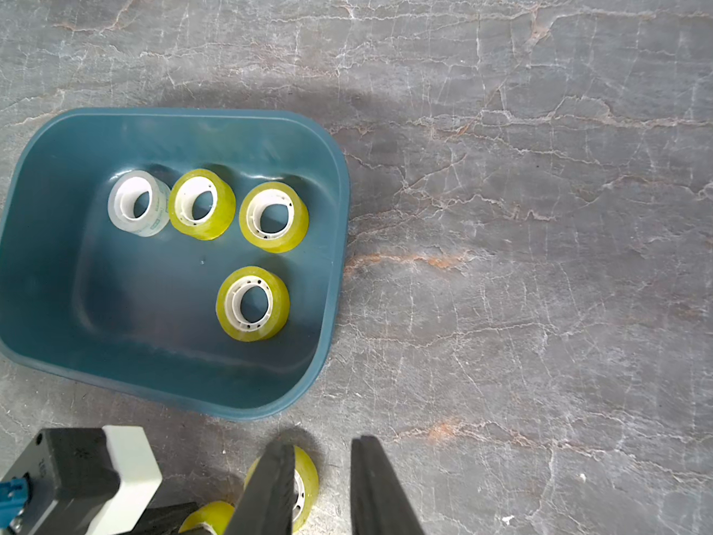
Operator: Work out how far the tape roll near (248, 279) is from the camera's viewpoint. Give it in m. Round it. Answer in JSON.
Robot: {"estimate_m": 0.26}
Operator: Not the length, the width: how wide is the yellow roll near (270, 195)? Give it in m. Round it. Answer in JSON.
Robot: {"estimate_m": 0.05}
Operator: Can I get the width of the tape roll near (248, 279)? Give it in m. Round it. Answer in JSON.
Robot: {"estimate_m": 0.05}
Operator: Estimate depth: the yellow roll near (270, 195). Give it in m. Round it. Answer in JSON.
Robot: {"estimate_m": 0.27}
